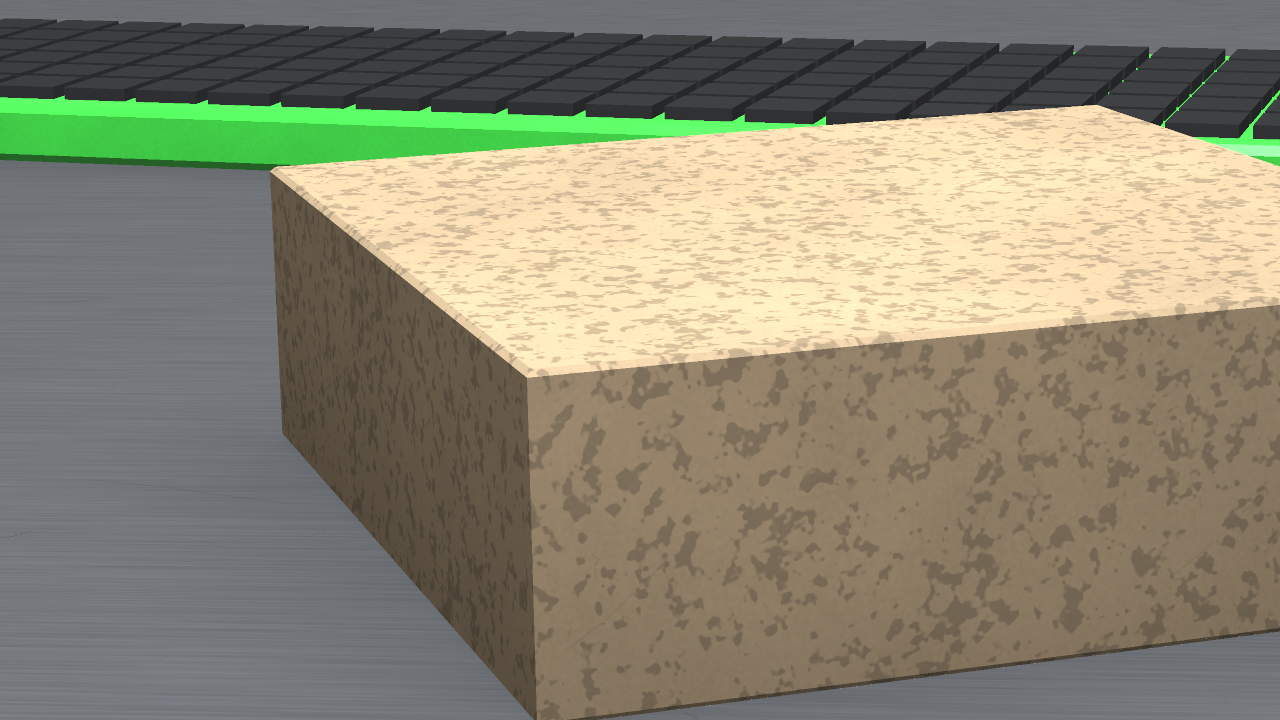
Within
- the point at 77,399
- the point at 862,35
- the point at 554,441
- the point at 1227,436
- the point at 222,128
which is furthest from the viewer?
the point at 862,35

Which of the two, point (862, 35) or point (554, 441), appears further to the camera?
point (862, 35)

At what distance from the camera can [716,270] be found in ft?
1.468

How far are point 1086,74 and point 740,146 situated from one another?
26.6 cm

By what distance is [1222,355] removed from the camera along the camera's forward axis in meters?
0.423

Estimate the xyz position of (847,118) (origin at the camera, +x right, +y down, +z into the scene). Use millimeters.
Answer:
(46, -54, 743)

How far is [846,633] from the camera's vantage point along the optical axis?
415 millimetres

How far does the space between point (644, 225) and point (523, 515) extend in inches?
3.43

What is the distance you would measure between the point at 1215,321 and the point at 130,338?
256 millimetres

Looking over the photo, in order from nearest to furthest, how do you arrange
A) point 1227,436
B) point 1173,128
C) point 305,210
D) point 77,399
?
1. point 1227,436
2. point 305,210
3. point 77,399
4. point 1173,128

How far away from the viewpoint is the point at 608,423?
39.9 centimetres

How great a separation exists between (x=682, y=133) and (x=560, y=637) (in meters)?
0.354

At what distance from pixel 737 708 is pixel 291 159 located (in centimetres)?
38.9

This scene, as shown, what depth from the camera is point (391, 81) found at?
80.8cm

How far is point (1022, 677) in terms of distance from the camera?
1.378 feet

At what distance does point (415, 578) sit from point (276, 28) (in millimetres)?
457

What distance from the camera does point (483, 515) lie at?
420 millimetres

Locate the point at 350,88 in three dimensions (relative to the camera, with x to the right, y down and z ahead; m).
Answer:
(-0.069, -0.065, 0.791)

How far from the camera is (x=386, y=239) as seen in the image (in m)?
0.473

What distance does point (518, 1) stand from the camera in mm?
1072

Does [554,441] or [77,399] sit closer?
[554,441]

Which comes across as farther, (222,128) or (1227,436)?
(222,128)

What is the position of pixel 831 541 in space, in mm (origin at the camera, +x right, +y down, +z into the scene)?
(24, 22, 412)
